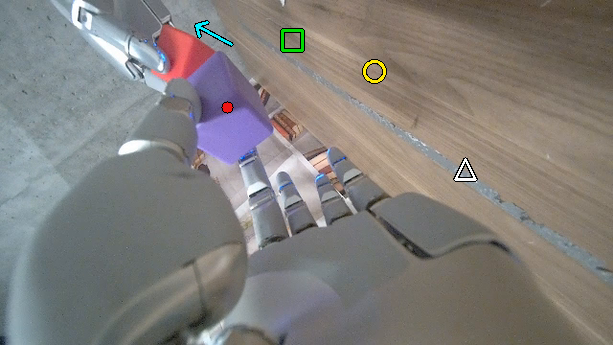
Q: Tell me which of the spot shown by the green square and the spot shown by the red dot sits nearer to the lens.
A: The spot shown by the red dot
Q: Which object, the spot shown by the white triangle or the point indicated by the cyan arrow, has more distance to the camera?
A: The point indicated by the cyan arrow
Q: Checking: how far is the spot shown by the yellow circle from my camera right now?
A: 26.2 cm
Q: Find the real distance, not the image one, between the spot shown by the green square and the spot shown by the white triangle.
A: 33.4 cm
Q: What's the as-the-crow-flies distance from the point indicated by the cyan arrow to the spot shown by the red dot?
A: 80.6 cm
